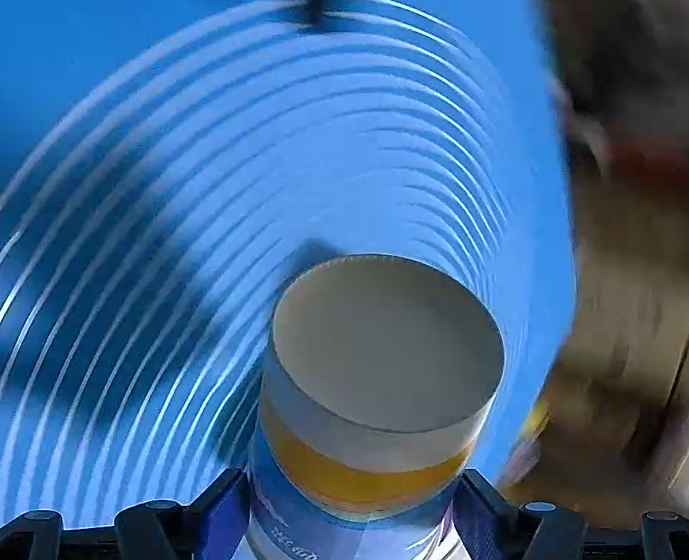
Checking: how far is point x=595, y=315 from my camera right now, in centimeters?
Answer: Looks like 111.1 centimeters.
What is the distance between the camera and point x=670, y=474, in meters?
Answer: Its depth is about 1.439 meters.
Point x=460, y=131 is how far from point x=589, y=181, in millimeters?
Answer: roughly 1058 millimeters
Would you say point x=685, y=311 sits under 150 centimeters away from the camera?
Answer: Yes.
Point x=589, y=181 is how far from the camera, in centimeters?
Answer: Roughly 111.1 centimeters from the viewpoint.
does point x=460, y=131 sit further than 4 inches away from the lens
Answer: Yes.
